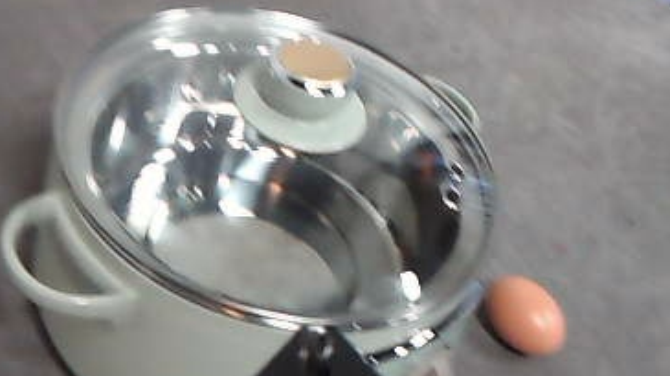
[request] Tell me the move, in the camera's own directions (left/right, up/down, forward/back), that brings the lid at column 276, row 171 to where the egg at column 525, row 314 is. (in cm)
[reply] 16.4 centimetres right, then 9.4 centimetres down, then 1.5 centimetres back
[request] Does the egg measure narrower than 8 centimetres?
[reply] Yes
